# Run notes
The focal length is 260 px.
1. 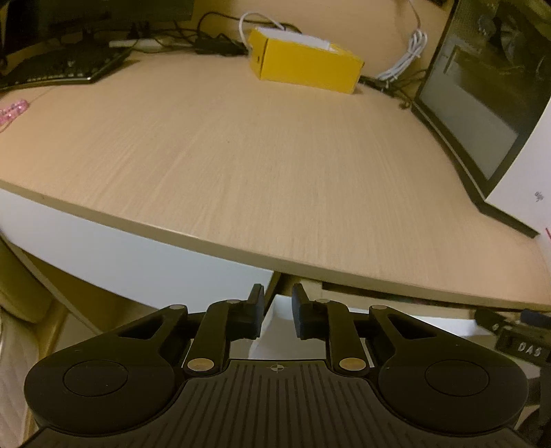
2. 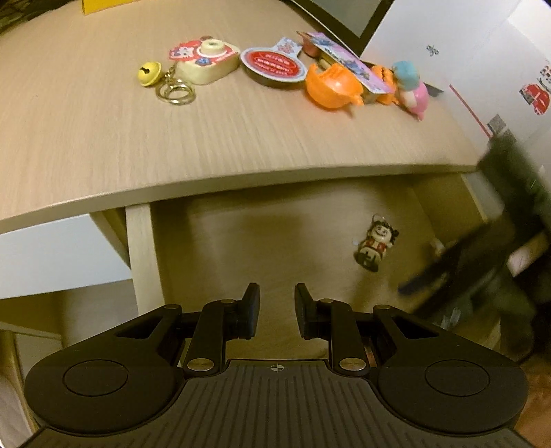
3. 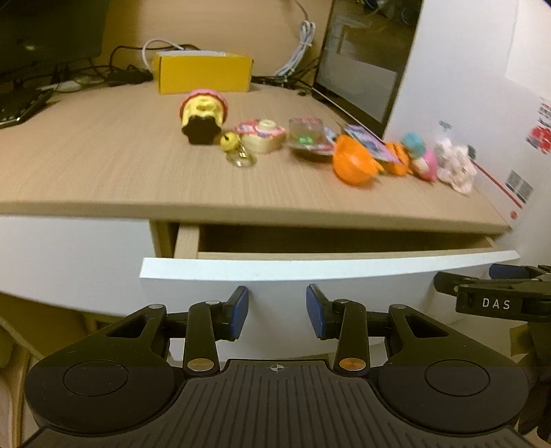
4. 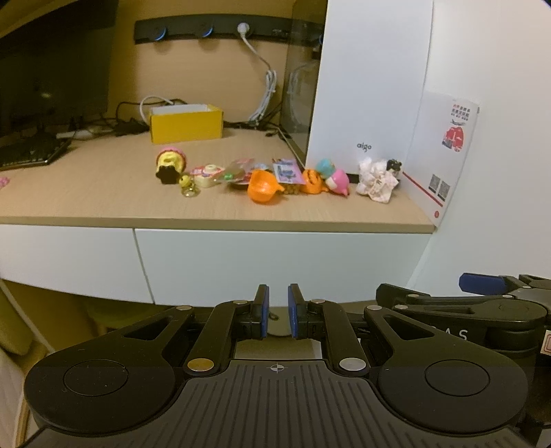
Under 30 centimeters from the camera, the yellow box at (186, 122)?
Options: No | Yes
No

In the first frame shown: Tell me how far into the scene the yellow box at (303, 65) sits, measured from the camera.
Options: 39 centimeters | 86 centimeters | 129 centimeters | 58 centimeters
39 centimeters

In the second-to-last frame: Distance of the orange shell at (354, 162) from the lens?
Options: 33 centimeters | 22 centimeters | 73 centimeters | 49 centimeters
22 centimeters

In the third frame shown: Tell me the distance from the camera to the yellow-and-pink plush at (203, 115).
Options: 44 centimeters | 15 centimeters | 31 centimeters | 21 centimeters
21 centimeters

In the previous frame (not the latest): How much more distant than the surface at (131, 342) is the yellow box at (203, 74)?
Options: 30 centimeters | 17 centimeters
30 centimeters

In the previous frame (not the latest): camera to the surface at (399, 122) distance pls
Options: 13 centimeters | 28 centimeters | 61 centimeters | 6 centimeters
28 centimeters

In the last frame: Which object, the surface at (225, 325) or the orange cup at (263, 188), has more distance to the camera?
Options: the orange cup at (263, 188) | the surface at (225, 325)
the orange cup at (263, 188)

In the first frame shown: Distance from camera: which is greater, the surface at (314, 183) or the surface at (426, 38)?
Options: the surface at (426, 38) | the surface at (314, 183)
the surface at (426, 38)

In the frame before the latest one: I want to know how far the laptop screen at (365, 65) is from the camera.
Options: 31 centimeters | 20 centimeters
31 centimeters

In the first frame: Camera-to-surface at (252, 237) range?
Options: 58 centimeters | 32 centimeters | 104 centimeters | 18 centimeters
18 centimeters

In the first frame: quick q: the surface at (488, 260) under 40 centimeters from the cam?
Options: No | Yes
Yes

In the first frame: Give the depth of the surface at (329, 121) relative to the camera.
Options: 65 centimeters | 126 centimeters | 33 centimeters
33 centimeters

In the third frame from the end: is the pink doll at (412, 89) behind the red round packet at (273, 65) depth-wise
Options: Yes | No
Yes

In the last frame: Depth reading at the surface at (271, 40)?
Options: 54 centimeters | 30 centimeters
54 centimeters

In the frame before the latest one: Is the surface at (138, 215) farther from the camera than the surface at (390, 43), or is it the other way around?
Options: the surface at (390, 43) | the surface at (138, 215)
the surface at (390, 43)

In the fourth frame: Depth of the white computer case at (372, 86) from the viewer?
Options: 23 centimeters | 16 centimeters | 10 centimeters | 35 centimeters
35 centimeters

